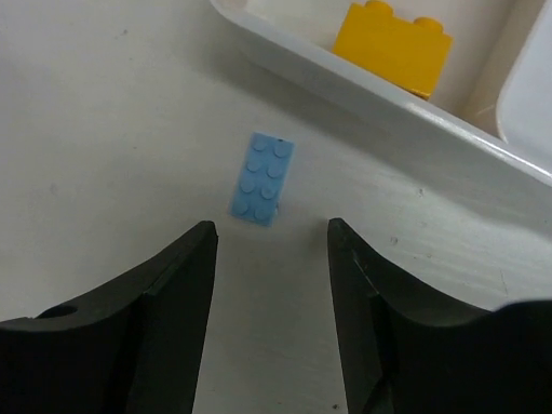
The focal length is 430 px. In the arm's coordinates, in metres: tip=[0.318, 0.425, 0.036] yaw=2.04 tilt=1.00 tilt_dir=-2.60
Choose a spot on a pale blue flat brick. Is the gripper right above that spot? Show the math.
Pale blue flat brick: at (263, 176)
Going straight down, the gripper lands at: (274, 228)
Gap right in the picture ≈ -0.004 m
Gap up in the picture ≈ 0.019 m
Picture right, in the arm's axes = (cos(yaw), sin(yaw)) = (cos(2.04), sin(2.04)) = (-0.452, 0.892)
Picture up, in the arm's axes = (-sin(yaw), cos(yaw)) = (-0.892, -0.452)
Move = gap right × picture right + gap up × picture up = -0.004 × (-0.452, 0.892) + 0.019 × (-0.892, -0.452) = (-0.015, -0.012) m
New position = tip + move = (0.318, 0.425) + (-0.015, -0.012) = (0.303, 0.413) m
Distance to move = √((-0.015)² + (-0.012)²) = 0.019 m
Lined up (within 0.02 m)? 0.019 < 0.02, so yes
